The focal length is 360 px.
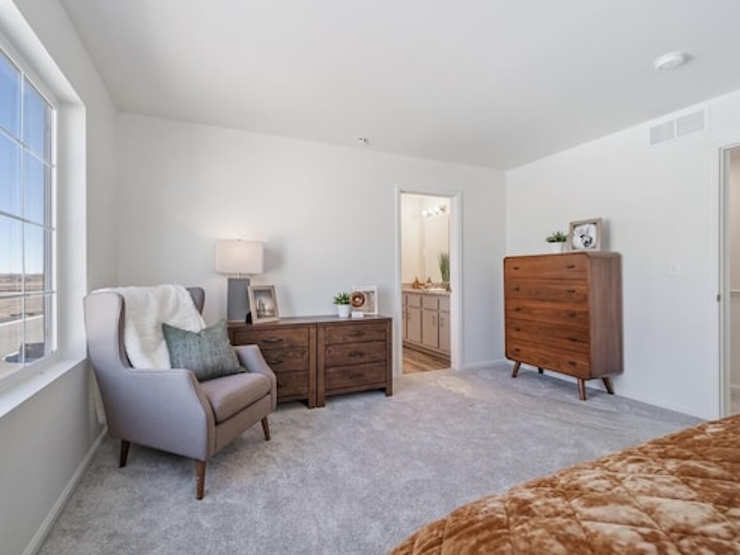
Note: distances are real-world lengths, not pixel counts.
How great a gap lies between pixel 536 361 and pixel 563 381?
0.50 metres

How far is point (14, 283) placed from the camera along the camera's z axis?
4.81ft

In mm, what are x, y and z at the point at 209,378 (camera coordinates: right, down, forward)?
(-999, 619, 2186)

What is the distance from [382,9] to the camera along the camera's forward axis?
176 centimetres

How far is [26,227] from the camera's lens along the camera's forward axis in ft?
5.20

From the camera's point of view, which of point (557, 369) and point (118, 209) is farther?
point (557, 369)

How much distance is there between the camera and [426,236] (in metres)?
6.28

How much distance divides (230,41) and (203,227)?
1584 mm

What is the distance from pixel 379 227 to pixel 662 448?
3150 mm

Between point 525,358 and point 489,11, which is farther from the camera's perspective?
point 525,358

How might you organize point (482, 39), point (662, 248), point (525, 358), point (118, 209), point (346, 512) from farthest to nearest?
point (525, 358), point (662, 248), point (118, 209), point (482, 39), point (346, 512)

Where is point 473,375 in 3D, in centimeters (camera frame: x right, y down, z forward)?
(110, 106, 410)

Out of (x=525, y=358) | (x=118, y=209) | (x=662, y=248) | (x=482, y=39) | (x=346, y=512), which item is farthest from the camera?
(x=525, y=358)

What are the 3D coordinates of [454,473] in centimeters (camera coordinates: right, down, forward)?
(46, 109, 211)

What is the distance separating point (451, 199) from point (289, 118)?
2.18m

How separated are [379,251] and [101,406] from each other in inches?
106

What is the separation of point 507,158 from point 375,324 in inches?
97.2

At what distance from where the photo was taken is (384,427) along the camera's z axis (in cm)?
268

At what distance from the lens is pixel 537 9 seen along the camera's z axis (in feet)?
5.97

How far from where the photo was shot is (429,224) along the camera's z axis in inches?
245

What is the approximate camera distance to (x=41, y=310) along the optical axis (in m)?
1.74

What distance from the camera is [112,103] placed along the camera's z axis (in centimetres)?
256

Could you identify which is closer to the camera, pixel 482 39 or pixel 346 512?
pixel 346 512
